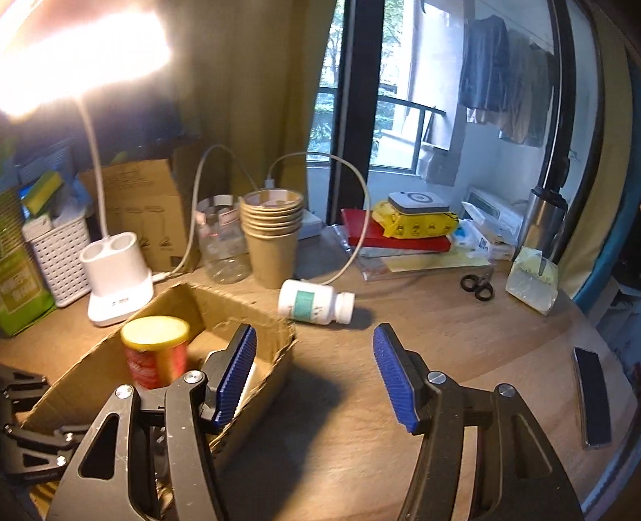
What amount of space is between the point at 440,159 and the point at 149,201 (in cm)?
218.2

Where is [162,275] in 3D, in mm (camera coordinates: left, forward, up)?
(220, 301, -21)

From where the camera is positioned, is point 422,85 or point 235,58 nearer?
point 235,58

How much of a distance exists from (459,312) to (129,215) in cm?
46.6

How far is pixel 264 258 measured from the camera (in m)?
0.290

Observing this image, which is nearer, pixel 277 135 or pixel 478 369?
pixel 478 369

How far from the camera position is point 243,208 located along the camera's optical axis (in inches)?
10.28

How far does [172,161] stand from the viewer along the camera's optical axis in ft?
0.768

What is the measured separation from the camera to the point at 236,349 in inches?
3.64

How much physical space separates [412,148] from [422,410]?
7.705ft

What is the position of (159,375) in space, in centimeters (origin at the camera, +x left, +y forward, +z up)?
(11.6, 14.2, -8.4)

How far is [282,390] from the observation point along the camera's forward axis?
0.199 meters

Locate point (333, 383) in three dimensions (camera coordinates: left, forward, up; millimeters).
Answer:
(-13, 213, -113)

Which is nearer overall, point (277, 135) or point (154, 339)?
point (154, 339)

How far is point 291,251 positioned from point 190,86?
29.5cm

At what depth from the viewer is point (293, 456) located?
15.1cm

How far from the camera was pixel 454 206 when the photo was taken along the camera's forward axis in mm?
2094

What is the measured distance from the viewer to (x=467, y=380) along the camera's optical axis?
0.210 meters

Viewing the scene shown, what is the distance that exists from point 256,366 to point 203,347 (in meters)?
0.061

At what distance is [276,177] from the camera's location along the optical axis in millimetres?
407

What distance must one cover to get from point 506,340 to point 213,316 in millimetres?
350

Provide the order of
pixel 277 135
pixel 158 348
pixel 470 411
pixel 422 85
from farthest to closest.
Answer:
1. pixel 422 85
2. pixel 277 135
3. pixel 158 348
4. pixel 470 411

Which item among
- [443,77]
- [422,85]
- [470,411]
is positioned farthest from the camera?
[422,85]
